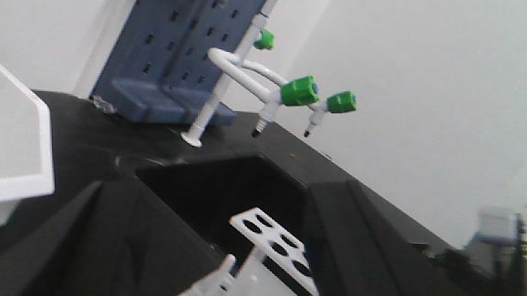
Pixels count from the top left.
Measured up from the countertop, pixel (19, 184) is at 6.3cm.
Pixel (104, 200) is 22.7cm above the countertop.
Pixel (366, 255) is 25.2cm above the countertop.
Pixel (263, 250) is 9.2cm above the countertop.
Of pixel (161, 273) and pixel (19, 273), pixel (19, 273) is higher.
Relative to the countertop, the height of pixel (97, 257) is 22.6cm.
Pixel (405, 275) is 25.4cm above the countertop.
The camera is 28.2cm above the countertop.
